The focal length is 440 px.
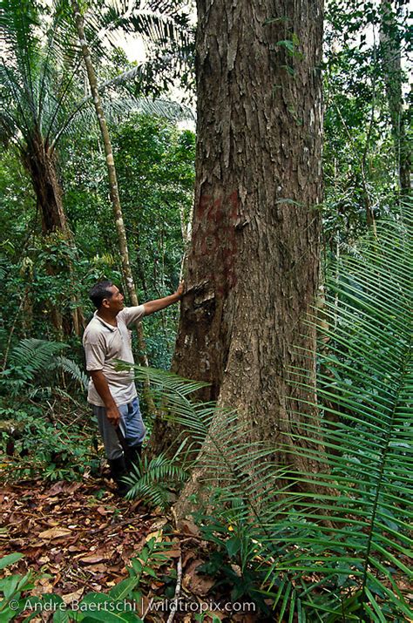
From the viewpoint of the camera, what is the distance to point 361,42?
543 cm

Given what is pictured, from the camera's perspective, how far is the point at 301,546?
1.53 meters

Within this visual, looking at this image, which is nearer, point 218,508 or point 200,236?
point 218,508

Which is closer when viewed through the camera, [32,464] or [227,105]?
[227,105]

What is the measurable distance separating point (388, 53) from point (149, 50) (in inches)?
136

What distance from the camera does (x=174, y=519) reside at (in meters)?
2.28

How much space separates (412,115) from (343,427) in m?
5.37

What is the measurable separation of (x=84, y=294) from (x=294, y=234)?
520cm

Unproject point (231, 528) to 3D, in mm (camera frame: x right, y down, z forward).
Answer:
(126, 1098, 2223)

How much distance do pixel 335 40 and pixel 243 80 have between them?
4293 millimetres

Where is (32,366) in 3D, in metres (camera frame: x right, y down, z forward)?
(-2.36, 0.75, 5.97)

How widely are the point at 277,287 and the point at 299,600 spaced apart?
1.49m

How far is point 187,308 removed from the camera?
2736 millimetres

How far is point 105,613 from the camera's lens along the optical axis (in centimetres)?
120

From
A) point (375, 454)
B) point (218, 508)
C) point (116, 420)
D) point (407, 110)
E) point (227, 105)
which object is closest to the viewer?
point (375, 454)

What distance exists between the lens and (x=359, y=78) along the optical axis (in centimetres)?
568

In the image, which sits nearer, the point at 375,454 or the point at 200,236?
the point at 375,454

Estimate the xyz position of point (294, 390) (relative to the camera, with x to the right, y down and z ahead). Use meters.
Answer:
(0.50, 0.45, 2.48)

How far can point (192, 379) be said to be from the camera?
2691 millimetres

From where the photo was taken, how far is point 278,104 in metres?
2.47

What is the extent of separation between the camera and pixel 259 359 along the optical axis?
2.41 meters

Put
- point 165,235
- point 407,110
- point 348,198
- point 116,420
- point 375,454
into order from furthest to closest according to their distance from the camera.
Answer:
point 165,235, point 407,110, point 348,198, point 116,420, point 375,454

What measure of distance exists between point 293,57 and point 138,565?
8.69ft
